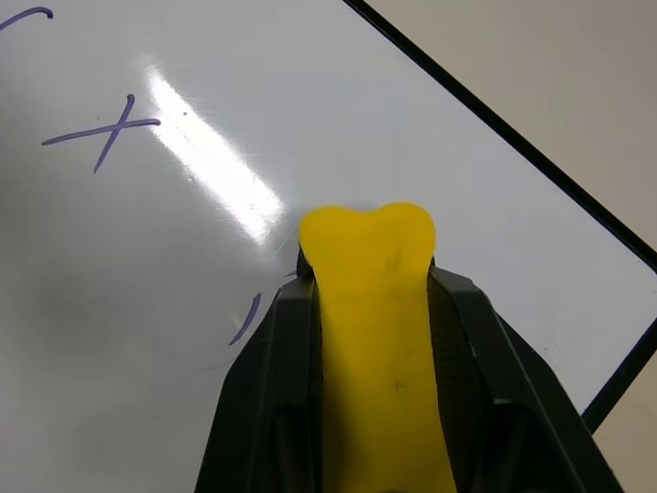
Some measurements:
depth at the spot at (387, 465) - 8 centimeters.
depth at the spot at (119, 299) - 12 centimeters.
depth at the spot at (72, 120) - 13 centimeters.
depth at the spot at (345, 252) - 10 centimeters.
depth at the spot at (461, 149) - 13 centimeters.
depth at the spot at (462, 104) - 13 centimeters.
